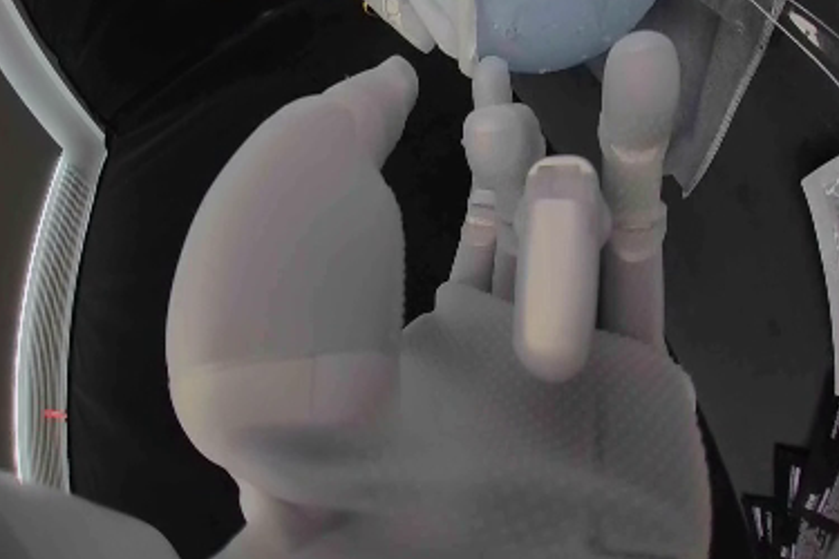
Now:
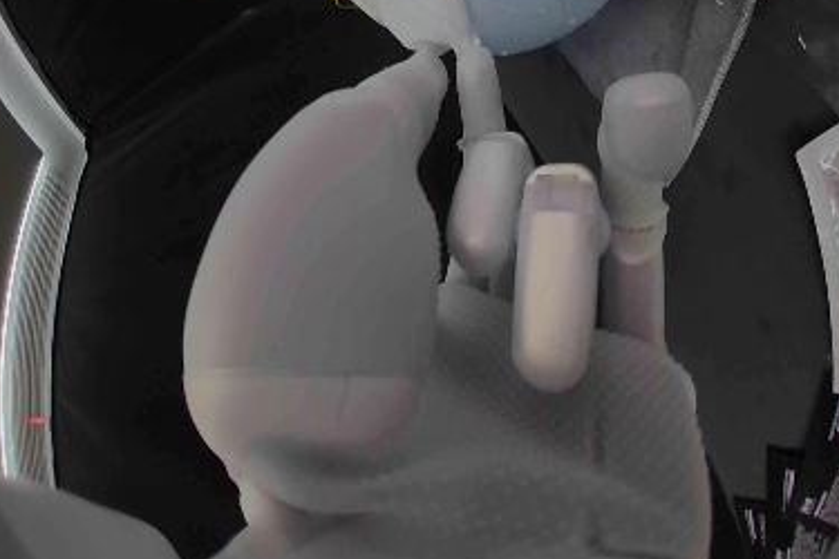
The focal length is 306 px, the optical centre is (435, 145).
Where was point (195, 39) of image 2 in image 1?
[214, 40]
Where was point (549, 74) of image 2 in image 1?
[580, 91]
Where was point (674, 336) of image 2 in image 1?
[685, 337]
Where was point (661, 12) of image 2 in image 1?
[683, 36]
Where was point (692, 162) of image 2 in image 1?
[709, 176]
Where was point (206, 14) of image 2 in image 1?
[225, 16]
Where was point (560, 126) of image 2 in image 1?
[583, 137]
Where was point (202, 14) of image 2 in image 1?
[221, 16]
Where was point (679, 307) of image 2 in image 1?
[693, 312]
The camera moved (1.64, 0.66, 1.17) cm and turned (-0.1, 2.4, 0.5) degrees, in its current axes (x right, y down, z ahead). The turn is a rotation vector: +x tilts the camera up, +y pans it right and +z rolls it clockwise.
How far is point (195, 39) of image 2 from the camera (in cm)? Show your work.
Same point in image 1: (214, 40)
Lens distortion: too large to triangulate
Depth by eye ≈ 97.4 cm
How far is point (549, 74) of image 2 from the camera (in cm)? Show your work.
Same point in image 1: (580, 91)
Lens distortion: too large to triangulate
Depth by eye ≈ 27.4 cm
